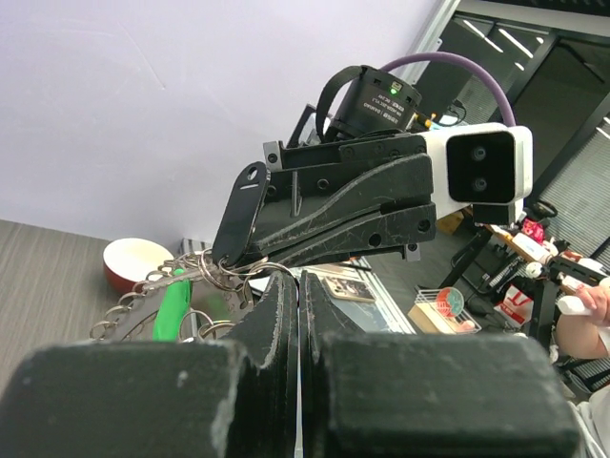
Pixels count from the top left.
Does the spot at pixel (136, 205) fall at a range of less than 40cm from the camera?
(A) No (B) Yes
(A)
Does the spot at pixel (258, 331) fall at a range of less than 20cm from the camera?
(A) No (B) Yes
(B)
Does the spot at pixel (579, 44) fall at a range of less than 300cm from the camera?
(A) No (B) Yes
(A)
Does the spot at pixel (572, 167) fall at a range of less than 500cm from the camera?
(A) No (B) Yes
(B)
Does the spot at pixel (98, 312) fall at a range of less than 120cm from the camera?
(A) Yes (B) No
(A)
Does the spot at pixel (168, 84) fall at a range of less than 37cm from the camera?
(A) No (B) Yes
(A)
